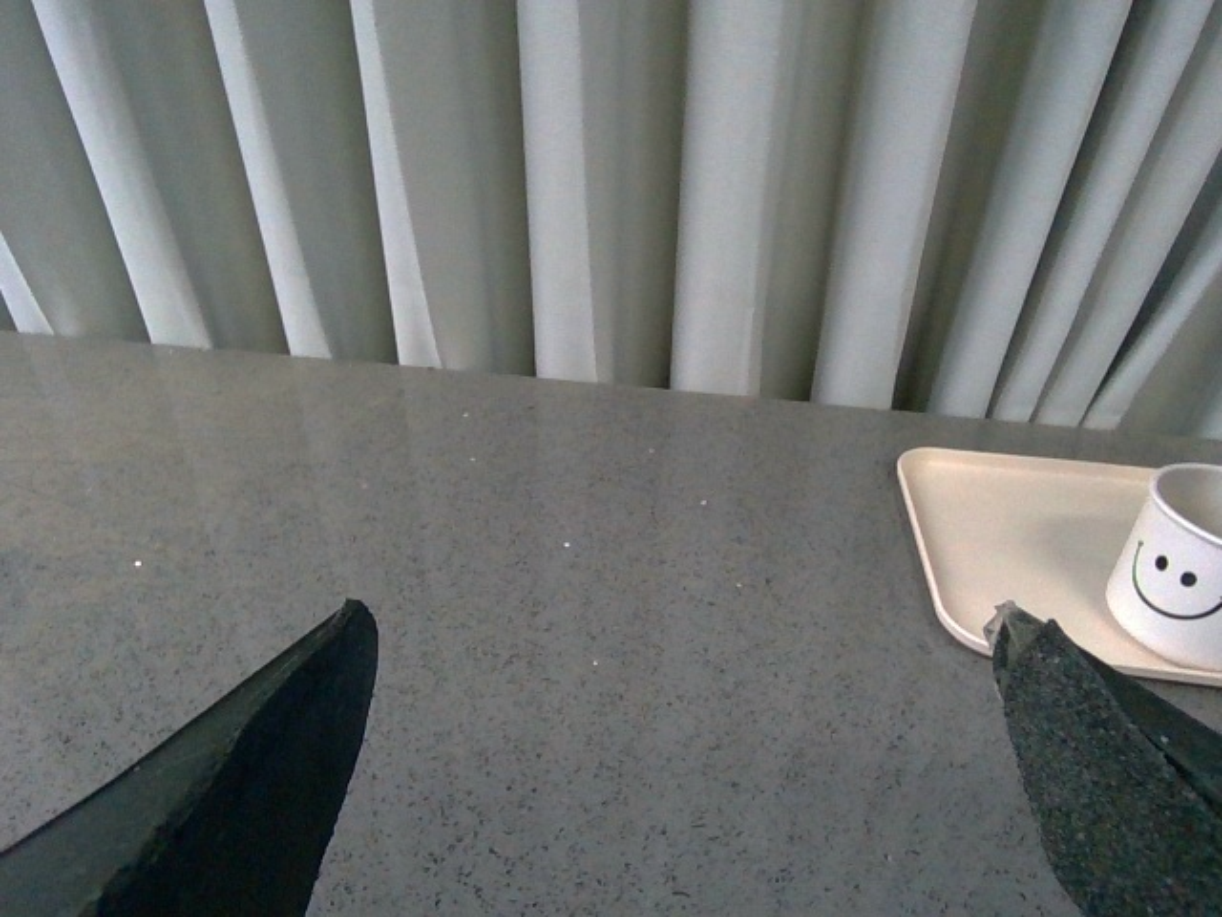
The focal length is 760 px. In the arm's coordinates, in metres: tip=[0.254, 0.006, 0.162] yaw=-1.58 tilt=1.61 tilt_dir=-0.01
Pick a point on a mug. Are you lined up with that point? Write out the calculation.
Mug: pixel (1165, 587)
Where the gripper would land if it went straight down: below the picture
Error right in the picture: about 0.299 m
Error up in the picture: about 0.255 m
Picture right, in the arm's axes = (cos(yaw), sin(yaw)) = (cos(-1.58), sin(-1.58)) = (-0.009, -1.000)
Picture up, in the arm's axes = (-sin(yaw), cos(yaw)) = (1.000, -0.009)
Move = error right * picture right + error up * picture up = 0.299 * (-0.009, -1.000) + 0.255 * (1.000, -0.009) = (0.252, -0.301) m
New position = tip + move = (0.254, 0.006) + (0.252, -0.301) = (0.506, -0.295) m
Length of the move = sqrt(0.252^2 + (-0.301)^2) = 0.393 m
Lined up (within 0.02 m)? 0.393 >= 0.02, so no
